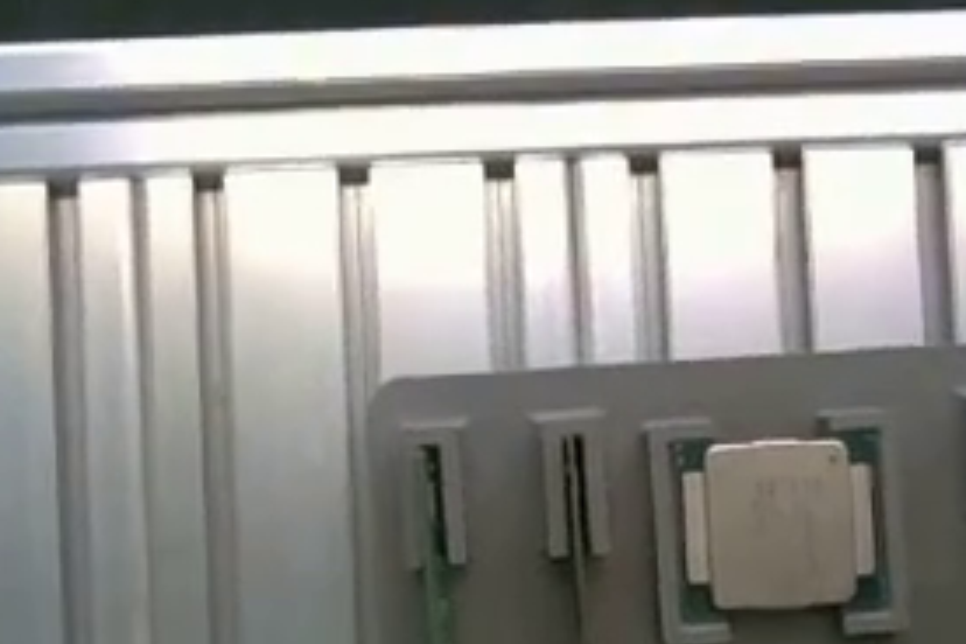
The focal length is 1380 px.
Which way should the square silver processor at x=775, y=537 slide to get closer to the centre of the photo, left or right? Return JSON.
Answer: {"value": "left"}
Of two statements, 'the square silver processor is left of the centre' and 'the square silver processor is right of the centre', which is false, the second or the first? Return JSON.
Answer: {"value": "the first"}
